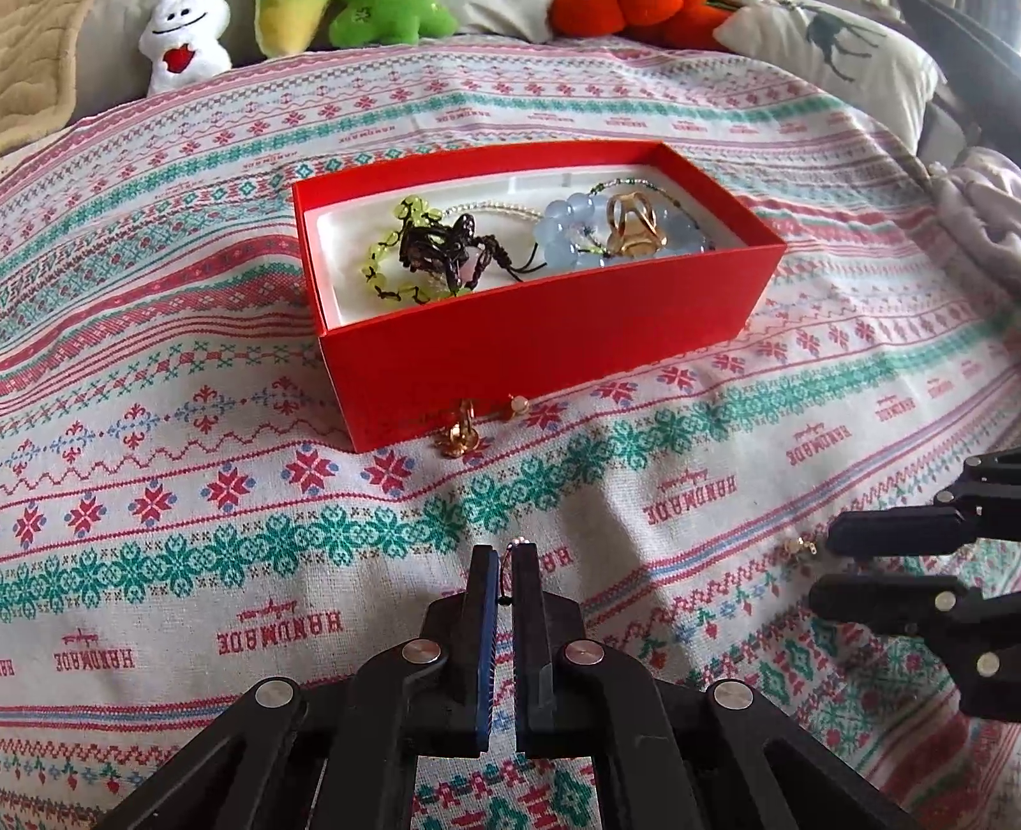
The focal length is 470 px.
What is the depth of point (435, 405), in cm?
15.2
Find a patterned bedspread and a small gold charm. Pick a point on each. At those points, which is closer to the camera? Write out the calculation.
Patterned bedspread: pixel (196, 534), depth ≈ 11.7 cm
Small gold charm: pixel (459, 439), depth ≈ 15.9 cm
Comparison: 11.7 < 15.9
Closer: patterned bedspread
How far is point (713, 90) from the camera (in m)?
0.38
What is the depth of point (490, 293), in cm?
12.2
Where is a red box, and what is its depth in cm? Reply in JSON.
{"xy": [402, 370], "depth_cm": 13.2}
